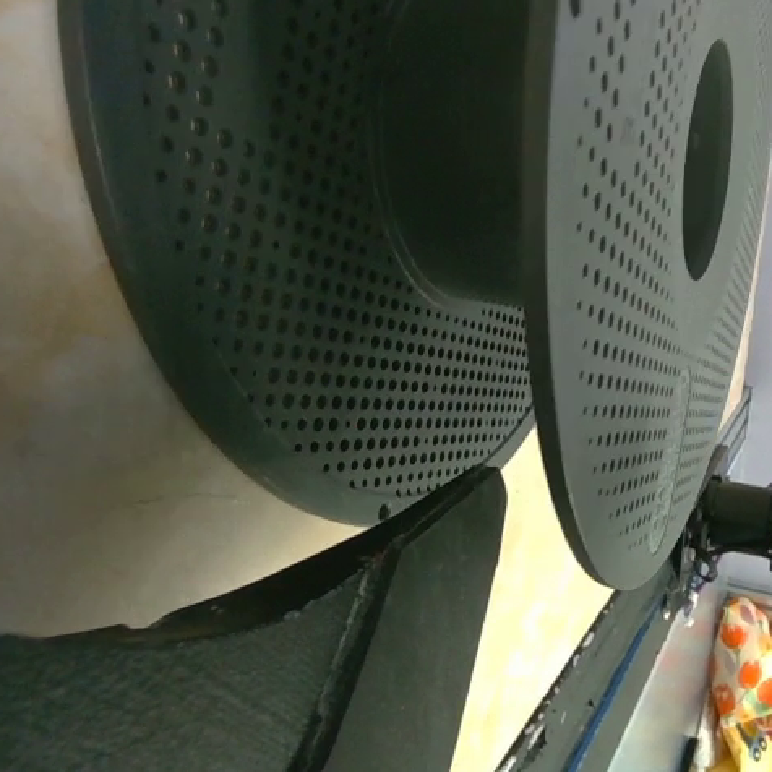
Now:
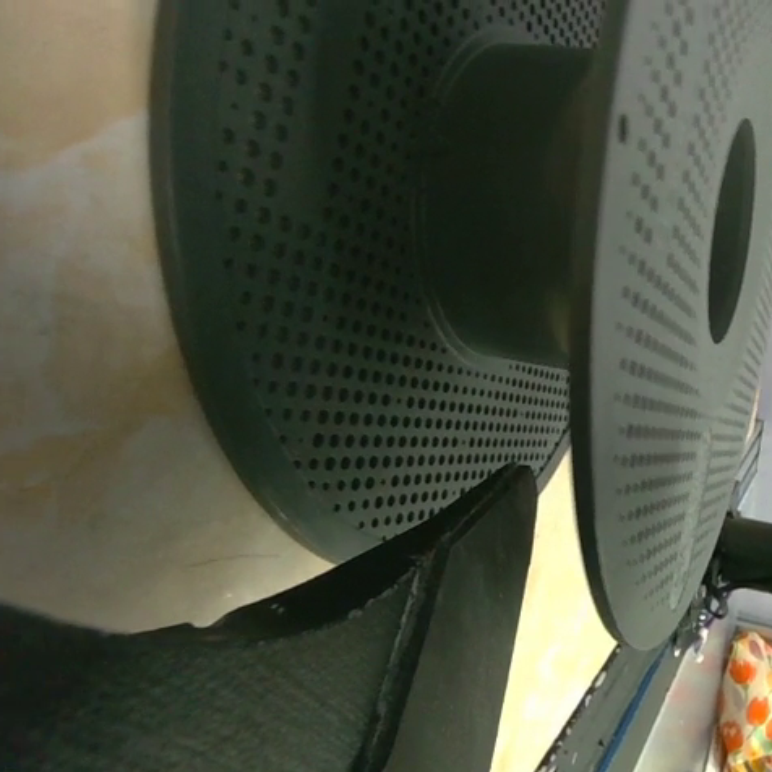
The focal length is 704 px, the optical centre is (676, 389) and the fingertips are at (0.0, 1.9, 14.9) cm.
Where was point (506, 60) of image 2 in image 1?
out of view
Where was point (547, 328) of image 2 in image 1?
[520, 273]
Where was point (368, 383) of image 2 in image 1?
[328, 318]
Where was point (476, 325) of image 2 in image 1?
[442, 265]
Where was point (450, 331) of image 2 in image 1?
[415, 269]
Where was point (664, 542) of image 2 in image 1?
[645, 496]
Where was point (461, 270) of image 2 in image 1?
[424, 201]
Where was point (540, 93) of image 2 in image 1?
[499, 10]
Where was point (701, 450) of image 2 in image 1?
[679, 388]
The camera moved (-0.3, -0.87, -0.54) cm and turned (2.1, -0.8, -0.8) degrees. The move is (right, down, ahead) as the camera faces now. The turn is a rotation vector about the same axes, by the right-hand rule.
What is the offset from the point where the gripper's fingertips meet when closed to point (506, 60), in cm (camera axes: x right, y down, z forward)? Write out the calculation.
In image 1: out of view, so can't triangulate
Depth by eye: about 16.1 cm
Right of the camera = (x - centre x) * depth / focal length = (506 - 676) * 16.1 / 704 = -3.9 cm
Down from the camera = (y - centre y) * depth / focal length = (60 - 389) * 16.1 / 704 = -7.5 cm
Offset = (right, down, depth) - fingertips = (-3.9, -7.5, 16.1) - (0.0, 1.9, 14.9) = (-3.9, -9.4, 1.2) cm
Between the fingers? no
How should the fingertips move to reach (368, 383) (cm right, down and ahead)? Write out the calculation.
In image 1: (328, 318)
Lens distortion: small
Corrected for the turn = (328, 318) rotated by (-2.1, 0.8, 0.8) degrees = (342, 340)
Parallax in y = 340 - 383 = -43 px
Pixels from centre = 340 - 389 = -49 px
Depth = (focal length * move down - pixels from centre * move ahead) / parallax = (704 * (-0.87) - (-49) * (-0.54)) / (-43) = (-612.48 - 26.46) / (-43) = -638.94 / (-43) = 14.9 cm
Right of the camera = (x - centre x) * depth / focal length = (368 - 676) * 14.9 / 704 = -6.5 cm
Down from the camera = (y - centre y) * depth / focal length = (383 - 389) * 14.9 / 704 = -0.1 cm
Offset = (right, down, depth) - fingertips = (-6.5, -0.1, 14.9) - (0.0, 1.9, 14.9) = (-6.5, -2.0, 0.0) cm
Between the fingers? no
